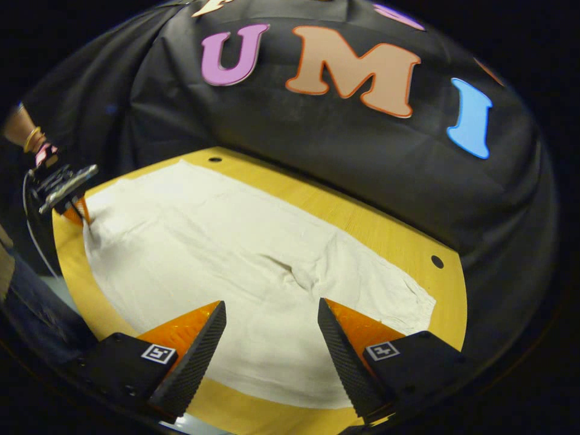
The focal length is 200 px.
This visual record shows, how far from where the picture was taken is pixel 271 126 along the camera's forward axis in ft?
1.917

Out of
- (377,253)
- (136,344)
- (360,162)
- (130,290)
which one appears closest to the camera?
(136,344)

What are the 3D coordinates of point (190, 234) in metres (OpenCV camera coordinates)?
(-0.191, 0.037, 0.337)

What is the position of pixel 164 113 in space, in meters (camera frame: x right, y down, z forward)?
(-0.439, -0.433, 0.495)

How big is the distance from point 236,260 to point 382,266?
321 millimetres

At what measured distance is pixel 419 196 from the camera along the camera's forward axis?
20.99 inches

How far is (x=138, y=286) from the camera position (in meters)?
0.221

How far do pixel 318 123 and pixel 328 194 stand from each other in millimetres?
266

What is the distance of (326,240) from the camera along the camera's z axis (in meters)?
0.446

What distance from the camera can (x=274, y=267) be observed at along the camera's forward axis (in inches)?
13.53

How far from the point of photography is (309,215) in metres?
0.510

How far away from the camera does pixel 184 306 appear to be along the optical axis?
0.229 m

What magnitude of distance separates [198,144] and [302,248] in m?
0.642

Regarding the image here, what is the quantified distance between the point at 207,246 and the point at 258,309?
0.161 metres

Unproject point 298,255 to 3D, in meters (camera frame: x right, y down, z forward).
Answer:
(0.017, 0.086, 0.384)

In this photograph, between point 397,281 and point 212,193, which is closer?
point 397,281

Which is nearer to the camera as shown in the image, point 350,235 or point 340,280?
point 340,280

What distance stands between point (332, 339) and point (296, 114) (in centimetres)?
62.7

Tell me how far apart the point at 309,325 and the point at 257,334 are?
8.3cm

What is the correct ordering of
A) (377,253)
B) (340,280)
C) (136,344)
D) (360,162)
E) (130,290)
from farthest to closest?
(360,162)
(377,253)
(340,280)
(130,290)
(136,344)

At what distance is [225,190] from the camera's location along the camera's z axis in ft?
1.604

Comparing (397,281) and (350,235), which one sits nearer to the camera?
(397,281)

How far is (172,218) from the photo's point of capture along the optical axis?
351 millimetres
